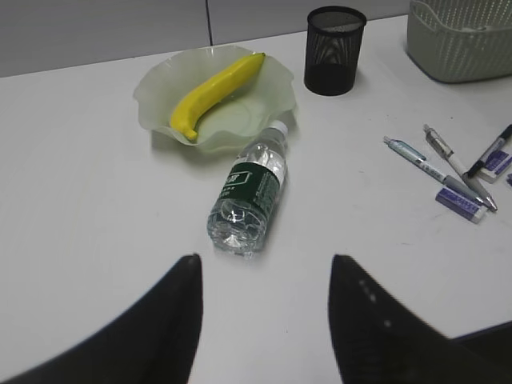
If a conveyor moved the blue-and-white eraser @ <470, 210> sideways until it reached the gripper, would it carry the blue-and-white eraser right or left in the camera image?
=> Left
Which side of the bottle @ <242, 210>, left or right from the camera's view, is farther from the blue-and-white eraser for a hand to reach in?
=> Left
